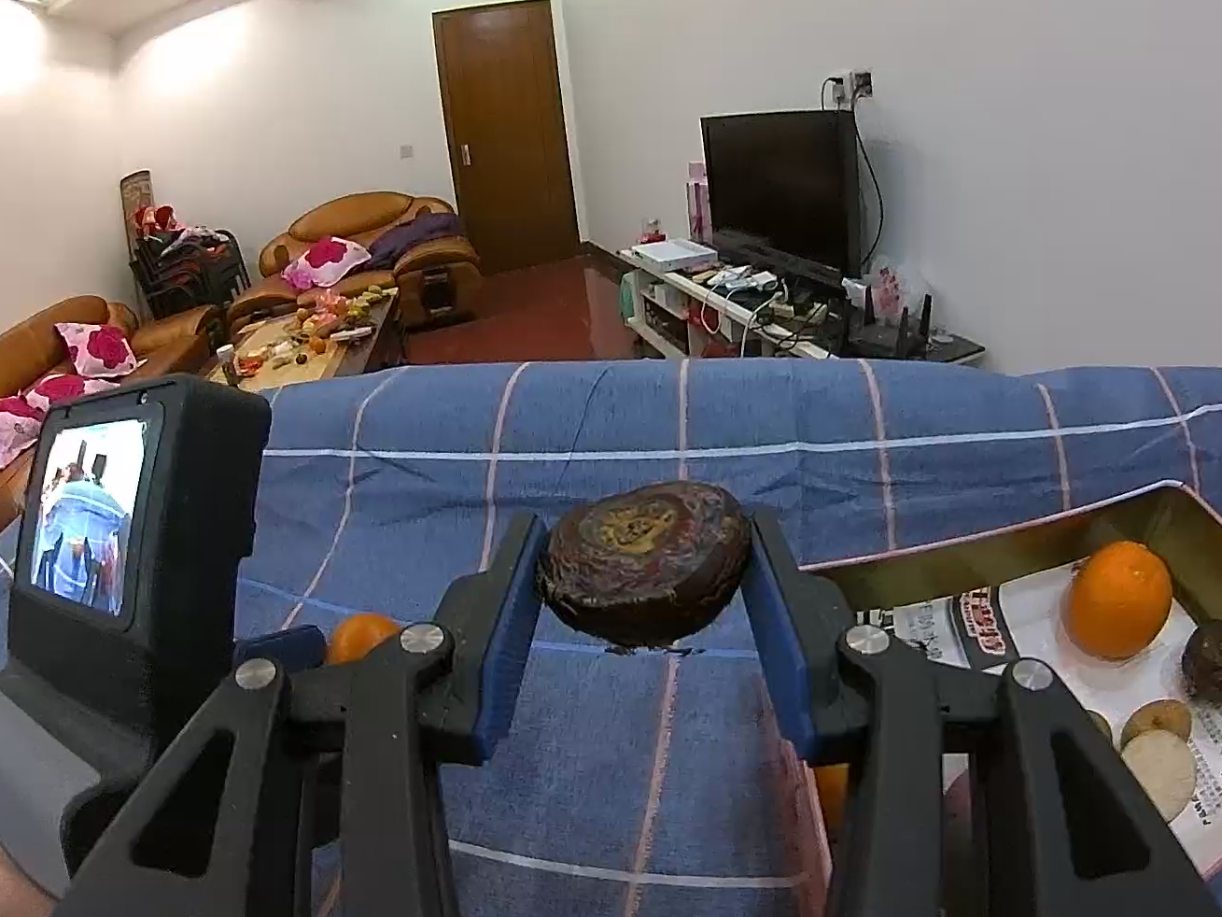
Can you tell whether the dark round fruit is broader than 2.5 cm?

Yes

